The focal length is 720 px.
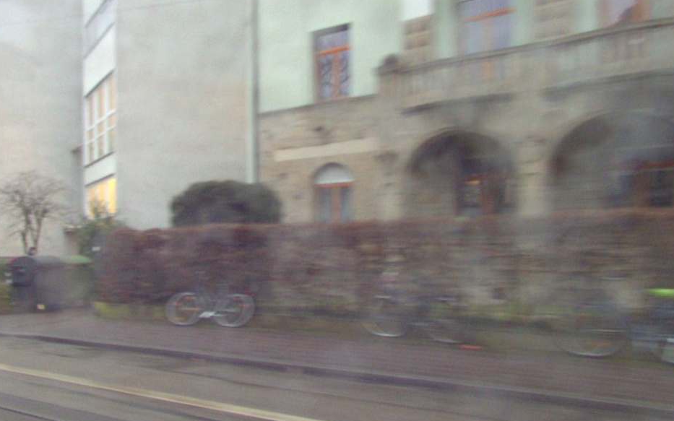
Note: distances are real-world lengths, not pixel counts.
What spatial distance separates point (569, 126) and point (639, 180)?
549cm

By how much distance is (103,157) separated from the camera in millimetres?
26496

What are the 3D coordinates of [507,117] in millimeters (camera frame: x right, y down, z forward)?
(3298, -1789, 15109)

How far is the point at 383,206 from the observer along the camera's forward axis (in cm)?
1874

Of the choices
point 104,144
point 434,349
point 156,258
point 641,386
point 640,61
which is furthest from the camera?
point 104,144

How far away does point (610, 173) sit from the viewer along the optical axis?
1572 cm

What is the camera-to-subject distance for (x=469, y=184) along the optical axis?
1733 cm

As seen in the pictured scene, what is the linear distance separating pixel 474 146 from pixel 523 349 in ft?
24.0

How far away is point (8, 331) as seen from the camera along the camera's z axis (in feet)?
45.7

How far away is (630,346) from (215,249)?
7.32m

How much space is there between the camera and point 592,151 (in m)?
15.7

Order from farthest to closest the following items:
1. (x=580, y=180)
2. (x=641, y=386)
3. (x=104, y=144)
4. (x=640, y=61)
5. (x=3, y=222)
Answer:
(x=3, y=222)
(x=104, y=144)
(x=580, y=180)
(x=640, y=61)
(x=641, y=386)

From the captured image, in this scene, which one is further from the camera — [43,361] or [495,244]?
[495,244]

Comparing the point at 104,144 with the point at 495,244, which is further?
the point at 104,144

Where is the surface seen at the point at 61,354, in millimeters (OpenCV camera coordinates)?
(-4398, 2235, 10947)

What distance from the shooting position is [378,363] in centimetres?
975

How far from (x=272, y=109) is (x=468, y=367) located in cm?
1177

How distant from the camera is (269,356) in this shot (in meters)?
10.3

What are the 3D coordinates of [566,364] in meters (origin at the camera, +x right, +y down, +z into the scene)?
(2.95, 1.97, 9.96)

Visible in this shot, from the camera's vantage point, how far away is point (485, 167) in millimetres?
17124

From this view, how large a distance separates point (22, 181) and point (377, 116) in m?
19.4

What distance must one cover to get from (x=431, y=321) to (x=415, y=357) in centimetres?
111

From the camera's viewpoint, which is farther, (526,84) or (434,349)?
(526,84)
